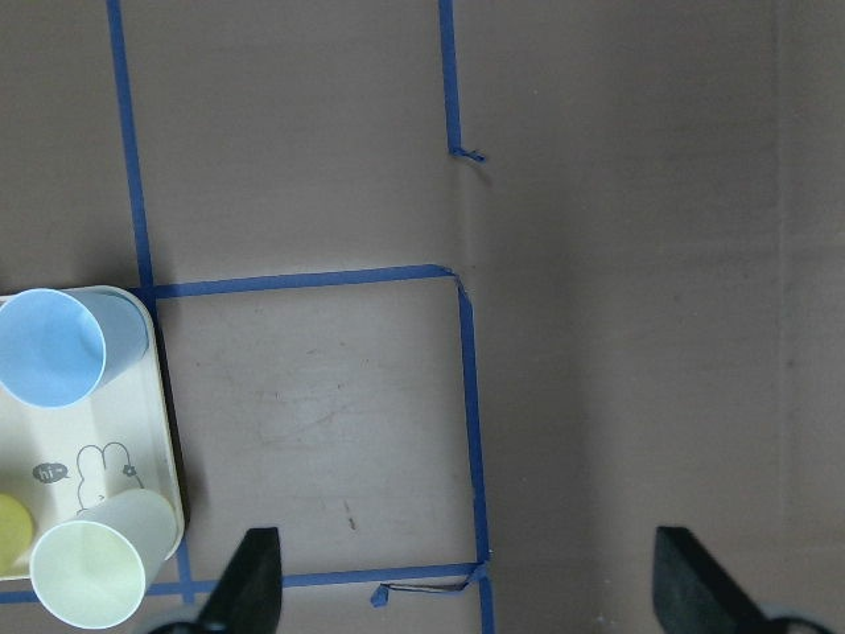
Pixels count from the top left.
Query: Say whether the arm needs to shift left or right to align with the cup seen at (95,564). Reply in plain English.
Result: It's left for the cup seen at (95,564).
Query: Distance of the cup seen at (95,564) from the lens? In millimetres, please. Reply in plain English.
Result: Roughly 458 mm from the viewpoint.
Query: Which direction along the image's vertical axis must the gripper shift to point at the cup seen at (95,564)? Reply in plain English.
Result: Go down to aim at the cup seen at (95,564).
